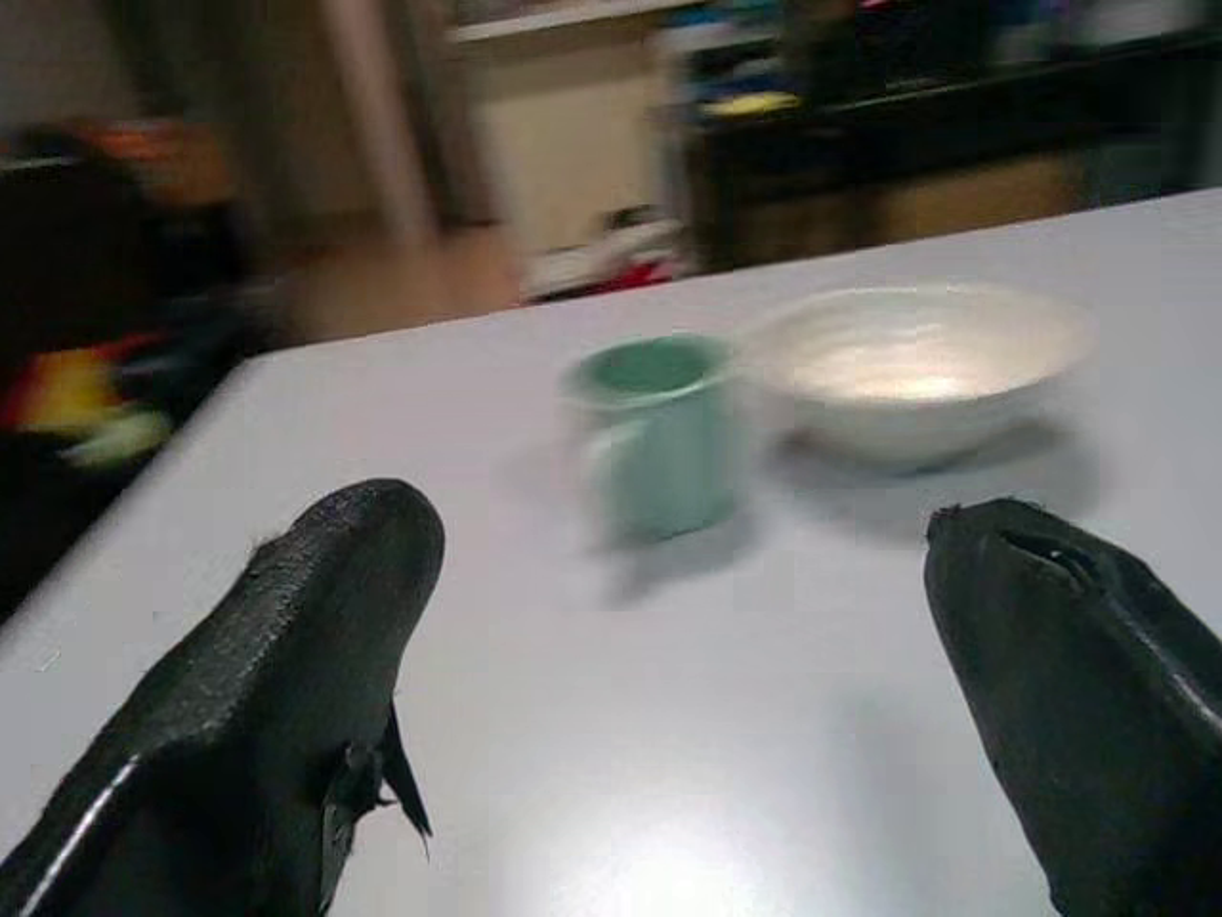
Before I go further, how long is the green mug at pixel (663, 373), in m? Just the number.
0.103
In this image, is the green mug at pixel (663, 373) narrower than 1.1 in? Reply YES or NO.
NO
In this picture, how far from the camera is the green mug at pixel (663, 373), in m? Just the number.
0.396
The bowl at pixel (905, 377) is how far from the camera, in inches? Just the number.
17.5
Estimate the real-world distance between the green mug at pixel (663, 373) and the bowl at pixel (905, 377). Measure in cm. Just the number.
14.8
